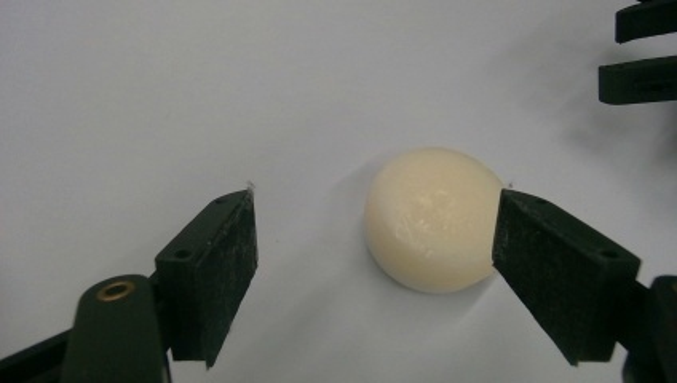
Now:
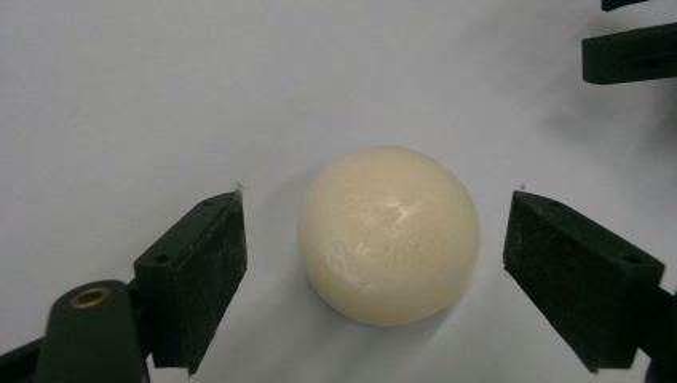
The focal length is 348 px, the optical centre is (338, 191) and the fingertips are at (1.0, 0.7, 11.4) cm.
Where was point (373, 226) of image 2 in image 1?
[431, 208]
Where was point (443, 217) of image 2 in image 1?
[484, 204]
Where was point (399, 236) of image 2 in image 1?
[452, 216]
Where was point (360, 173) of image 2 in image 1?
[417, 167]
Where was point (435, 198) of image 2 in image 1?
[476, 189]
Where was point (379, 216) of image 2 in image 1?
[435, 200]
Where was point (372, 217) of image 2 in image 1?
[430, 201]
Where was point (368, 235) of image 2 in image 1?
[426, 214]
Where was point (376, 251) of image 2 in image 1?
[433, 226]
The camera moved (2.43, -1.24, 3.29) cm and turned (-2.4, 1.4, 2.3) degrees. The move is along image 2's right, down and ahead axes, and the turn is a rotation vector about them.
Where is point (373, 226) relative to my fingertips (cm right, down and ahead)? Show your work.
Same point in image 1: (431, 208)
Lens distortion: small
With the camera's turn undone = (431, 208) rotated by (2.4, -1.4, -2.3) degrees = (422, 190)
Shift in x = 422 - 373 = 49 px
Pixels from centre = 422 - 338 = 84 px
Depth = (focal length · move right - pixels from centre · move ahead) / shift = (348 · 2.43 - 84 · 3.29) / 49 = (845.64 - 276.36) / 49 = 569.28 / 49 = 11.6 cm
Right of the camera = (x - centre x) · depth / focal length = (373 - 338) · 11.6 / 348 = 1.2 cm
Down from the camera = (y - centre y) · depth / focal length = (226 - 191) · 11.6 / 348 = 1.2 cm
Offset = (right, down, depth) - fingertips = (1.2, 1.2, 11.6) - (1.0, 0.7, 11.4) = (0.2, 0.5, 0.2) cm
If I closed now, would that point be between the fingertips? yes
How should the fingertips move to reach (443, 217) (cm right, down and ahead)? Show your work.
Same point in image 1: (484, 204)
Lens distortion: small
With the camera's turn undone = (484, 204) rotated by (2.4, -1.4, -2.3) degrees = (474, 184)
Shift in y = 184 - 217 = -33 px
Pixels from centre = 184 - 191 = -7 px
Depth = (focal length · move down - pixels from centre · move ahead) / shift = (348 · (-1.24) - (-7) · 3.29) / (-33) = (-431.52 - (-23.03)) / (-33) = -408.49 / (-33) = 12.4 cm
Right of the camera = (x - centre x) · depth / focal length = (443 - 338) · 12.4 / 348 = 3.7 cm
Down from the camera = (y - centre y) · depth / focal length = (217 - 191) · 12.4 / 348 = 0.9 cm
Offset = (right, down, depth) - fingertips = (3.7, 0.9, 12.4) - (1.0, 0.7, 11.4) = (2.7, 0.2, 1.0) cm
If I closed now, would that point be between the fingertips? maybe
